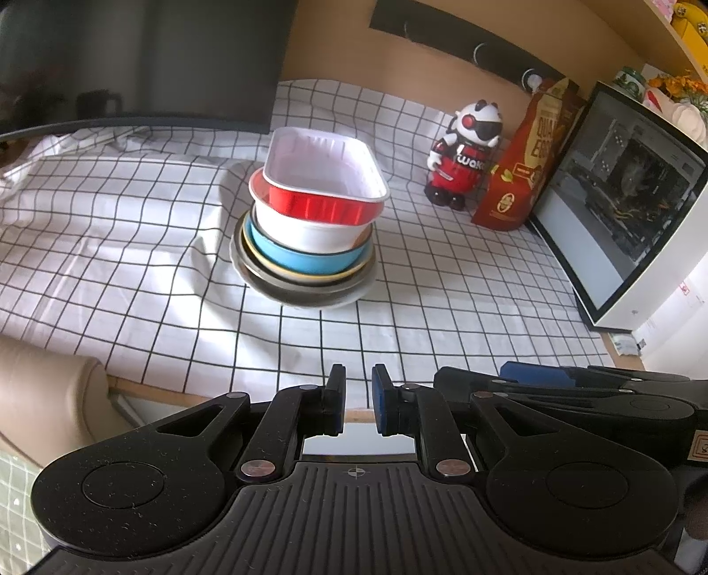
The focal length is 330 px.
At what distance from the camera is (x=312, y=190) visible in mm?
280

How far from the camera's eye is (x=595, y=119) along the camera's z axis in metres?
0.49

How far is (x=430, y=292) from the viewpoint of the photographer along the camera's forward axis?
18.77 inches

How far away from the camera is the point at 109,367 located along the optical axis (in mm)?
267

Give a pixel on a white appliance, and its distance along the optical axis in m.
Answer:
(620, 199), 0.464 m

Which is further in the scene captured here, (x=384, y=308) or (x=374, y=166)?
(x=384, y=308)

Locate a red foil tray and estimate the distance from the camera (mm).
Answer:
(325, 175), 376 mm

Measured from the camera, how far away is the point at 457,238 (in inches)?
23.43

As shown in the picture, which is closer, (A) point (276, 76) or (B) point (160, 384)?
(B) point (160, 384)

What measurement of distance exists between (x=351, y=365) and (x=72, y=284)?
36.6cm

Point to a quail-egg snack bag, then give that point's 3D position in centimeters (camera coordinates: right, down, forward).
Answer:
(527,168), at (32.4, -23.2, 54.0)

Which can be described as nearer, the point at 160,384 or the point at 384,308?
the point at 160,384

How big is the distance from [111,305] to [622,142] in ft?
2.85

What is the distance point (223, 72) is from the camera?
40.9 centimetres

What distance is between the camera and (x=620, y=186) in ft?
1.51

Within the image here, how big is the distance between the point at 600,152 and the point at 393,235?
1.576 ft

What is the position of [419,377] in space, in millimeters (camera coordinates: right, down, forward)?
(74, 101, 375)

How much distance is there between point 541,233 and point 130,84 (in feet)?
2.92

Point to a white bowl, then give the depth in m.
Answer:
[305, 232], 0.311 m

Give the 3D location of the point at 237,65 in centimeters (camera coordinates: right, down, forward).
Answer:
(-18.6, -35.3, 40.6)

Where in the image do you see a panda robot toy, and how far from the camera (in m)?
(465,155), 0.568 m

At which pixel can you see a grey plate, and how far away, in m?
(305, 294), 0.344 m

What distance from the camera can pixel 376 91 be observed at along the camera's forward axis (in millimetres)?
583
